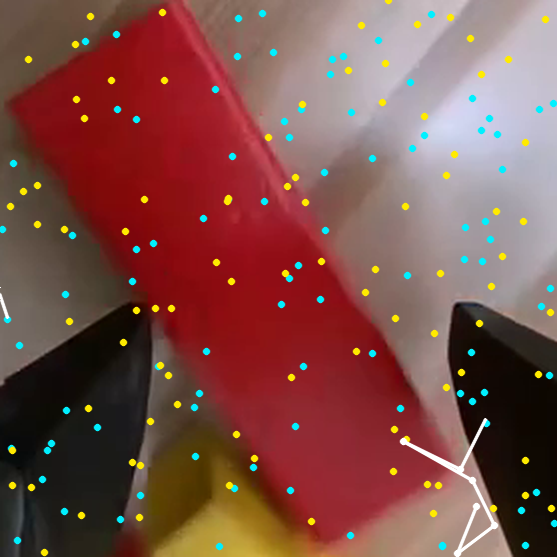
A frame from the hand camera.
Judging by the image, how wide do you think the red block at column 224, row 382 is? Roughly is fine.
3 cm
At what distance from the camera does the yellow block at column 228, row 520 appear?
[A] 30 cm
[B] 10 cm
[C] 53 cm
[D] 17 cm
B
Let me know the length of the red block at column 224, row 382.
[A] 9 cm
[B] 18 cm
A
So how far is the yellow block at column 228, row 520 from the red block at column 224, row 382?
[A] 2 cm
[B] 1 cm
A
